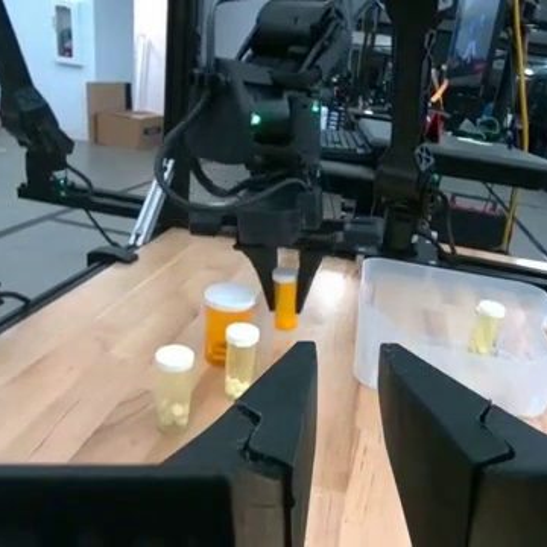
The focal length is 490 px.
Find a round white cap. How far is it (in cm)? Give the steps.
Pixel: (230, 297)
Endpoints: (204, 297), (256, 297)
Span in pixels = 256 - 204 = 52 px
Real span ~ 4.6 cm
Distance from the camera = focal length * real span / span in pixels = 490 * 4.6 / 52 = 43.3 cm
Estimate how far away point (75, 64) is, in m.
4.740
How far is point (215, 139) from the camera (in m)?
0.370
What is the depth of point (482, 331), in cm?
49.7
